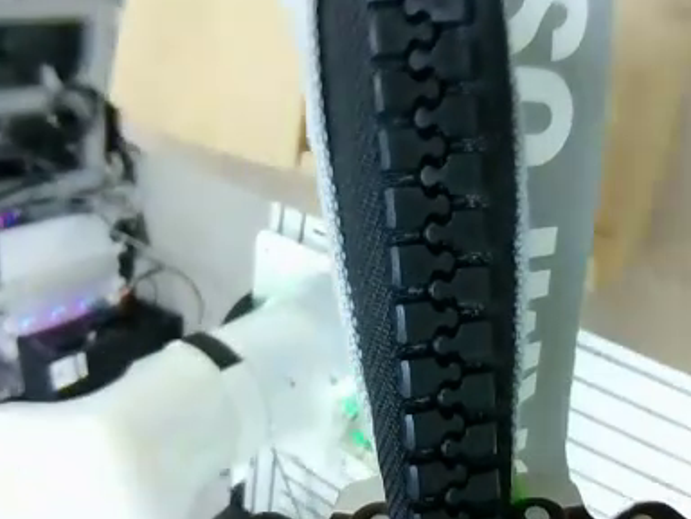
Question: Please compute the straight-line distance between the spot at pixel column 89, row 245 and the spot at pixel column 72, row 150.
(A) 0.185 metres
(B) 0.335 metres
Answer: (B) 0.335 metres

Question: the depth at the spot at pixel column 89, row 245?
(A) 1.182 metres
(B) 3.907 metres
(C) 2.149 metres
(D) 0.650 metres
Answer: (C) 2.149 metres

Question: what is distance of the spot at pixel column 641, row 209 to the camera
(A) 0.127 metres
(B) 0.274 metres
Answer: (B) 0.274 metres

Question: Of the two, the spot at pixel column 240, row 148 and the spot at pixel column 51, row 71, which is closest to the camera?
(A) the spot at pixel column 51, row 71
(B) the spot at pixel column 240, row 148
Answer: (B) the spot at pixel column 240, row 148

Question: Of the two, the spot at pixel column 72, row 150 and the spot at pixel column 272, row 291, which is closest to the camera?
(A) the spot at pixel column 272, row 291
(B) the spot at pixel column 72, row 150
Answer: (A) the spot at pixel column 272, row 291

Question: How far into the scene is the spot at pixel column 330, row 146, counting from the camera?
(A) 0.079 metres
(B) 0.009 metres
(C) 0.019 metres
(D) 0.038 metres
Answer: (A) 0.079 metres

